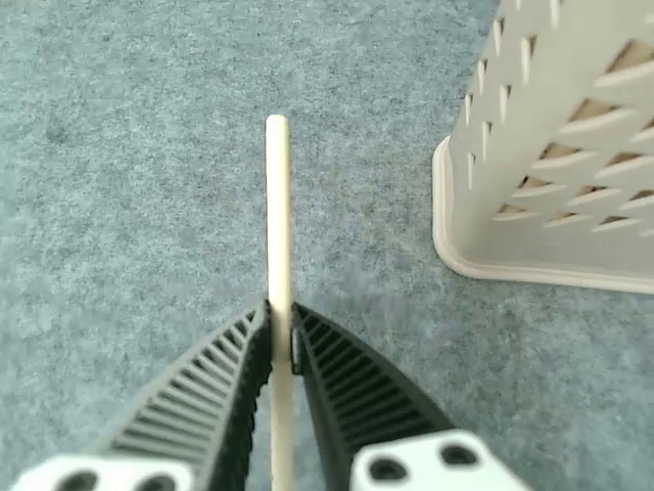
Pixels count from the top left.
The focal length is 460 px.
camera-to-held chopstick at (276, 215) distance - 122 mm.
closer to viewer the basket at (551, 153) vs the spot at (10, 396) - The basket at (551, 153).
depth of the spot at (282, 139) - 122 mm.
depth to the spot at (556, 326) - 181 mm.
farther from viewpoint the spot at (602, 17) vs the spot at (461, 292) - The spot at (461, 292).
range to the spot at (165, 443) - 79 mm.
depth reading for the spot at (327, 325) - 114 mm.
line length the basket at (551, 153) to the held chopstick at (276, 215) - 73 mm.
